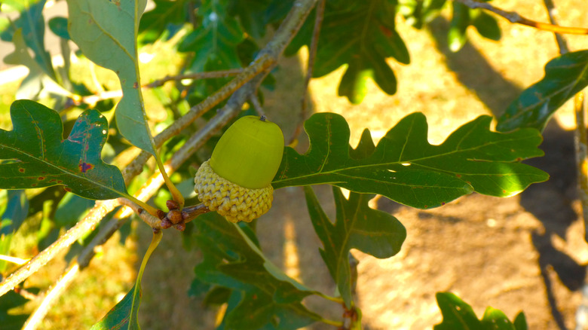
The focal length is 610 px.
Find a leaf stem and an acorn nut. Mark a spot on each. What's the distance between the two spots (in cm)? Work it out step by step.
Leaf stem: at (143, 205), depth ≈ 15.3 cm
Acorn nut: at (242, 169), depth ≈ 14.7 cm
Offset across the image ≈ 2.7 cm
Depth offset = 15.3 - 14.7 = 0.6 cm
Straight-line distance = √(offset across the image² + depth offset²) = √(2.7² + 0.6²) = 2.8 cm
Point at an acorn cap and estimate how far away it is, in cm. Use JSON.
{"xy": [231, 196], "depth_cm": 14.9}
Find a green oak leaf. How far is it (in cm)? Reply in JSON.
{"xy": [414, 162], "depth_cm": 15.9}
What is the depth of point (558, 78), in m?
0.199
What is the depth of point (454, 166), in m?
0.159
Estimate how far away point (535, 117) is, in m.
0.200
